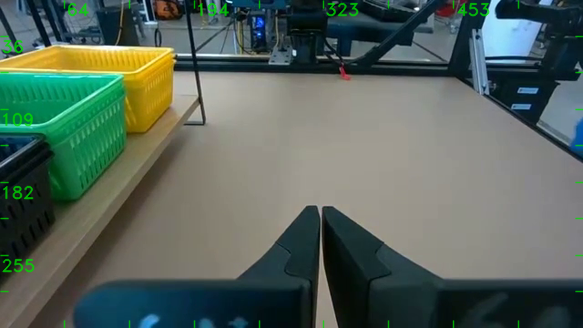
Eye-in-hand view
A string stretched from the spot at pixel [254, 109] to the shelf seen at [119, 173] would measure 12.3 inches.
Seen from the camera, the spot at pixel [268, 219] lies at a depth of 13.1 inches.
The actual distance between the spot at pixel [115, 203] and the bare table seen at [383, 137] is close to 15.5 inches.
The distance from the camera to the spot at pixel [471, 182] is 15.7 inches.
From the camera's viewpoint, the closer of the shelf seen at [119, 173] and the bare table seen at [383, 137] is the shelf.
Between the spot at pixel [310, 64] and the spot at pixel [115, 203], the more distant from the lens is the spot at pixel [310, 64].
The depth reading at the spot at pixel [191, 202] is 13.9 inches.
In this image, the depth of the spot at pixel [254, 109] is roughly 22.1 inches.
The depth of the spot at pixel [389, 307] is 2.0 inches.
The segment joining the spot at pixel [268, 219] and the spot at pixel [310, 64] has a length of 22.0 inches.
